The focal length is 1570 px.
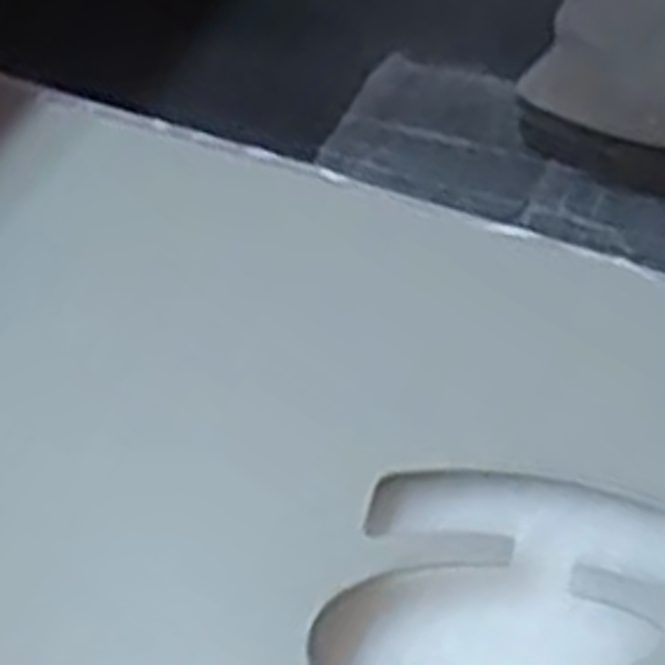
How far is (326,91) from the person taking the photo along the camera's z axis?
593 mm

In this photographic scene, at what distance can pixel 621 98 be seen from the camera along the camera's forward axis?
504 mm

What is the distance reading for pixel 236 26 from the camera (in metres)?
0.622

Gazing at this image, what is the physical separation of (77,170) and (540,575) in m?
0.210

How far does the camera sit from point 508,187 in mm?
526

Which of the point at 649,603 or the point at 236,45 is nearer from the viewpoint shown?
the point at 649,603

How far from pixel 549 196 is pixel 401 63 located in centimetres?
8.4

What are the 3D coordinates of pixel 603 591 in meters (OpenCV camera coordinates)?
(0.067, 0.064, 0.385)

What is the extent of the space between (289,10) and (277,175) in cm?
15.2

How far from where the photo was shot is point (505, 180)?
0.528m

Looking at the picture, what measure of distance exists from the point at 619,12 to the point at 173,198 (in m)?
0.167

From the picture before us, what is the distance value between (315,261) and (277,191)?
2.5 centimetres

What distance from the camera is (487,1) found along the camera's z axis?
58.0 centimetres

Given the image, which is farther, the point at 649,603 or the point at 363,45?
the point at 363,45

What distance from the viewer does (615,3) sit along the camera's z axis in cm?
53.5

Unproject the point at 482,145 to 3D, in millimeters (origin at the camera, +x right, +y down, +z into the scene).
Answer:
(52, -65, 538)

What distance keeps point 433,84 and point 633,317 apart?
154 millimetres

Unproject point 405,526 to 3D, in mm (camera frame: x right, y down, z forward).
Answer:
(18, 48, 391)

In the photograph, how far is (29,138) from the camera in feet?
1.694

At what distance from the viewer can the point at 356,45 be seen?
1.946 feet
